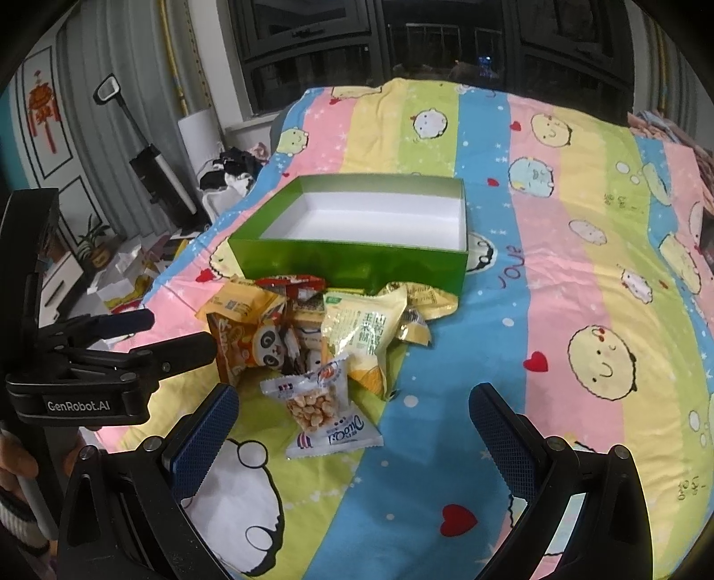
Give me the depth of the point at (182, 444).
Roughly 6.4cm.
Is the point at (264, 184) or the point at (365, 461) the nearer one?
Should be the point at (365, 461).
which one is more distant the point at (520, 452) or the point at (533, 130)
My answer is the point at (533, 130).
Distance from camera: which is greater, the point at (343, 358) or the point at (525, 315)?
It's the point at (525, 315).
